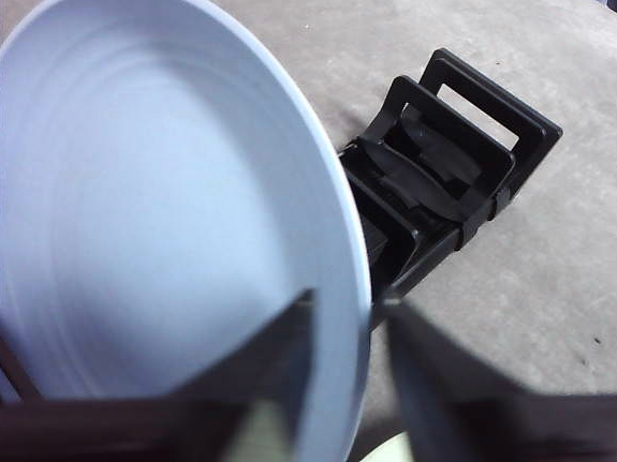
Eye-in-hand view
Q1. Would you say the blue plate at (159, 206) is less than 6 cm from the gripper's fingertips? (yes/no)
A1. no

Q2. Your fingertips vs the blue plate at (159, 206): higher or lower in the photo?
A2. lower

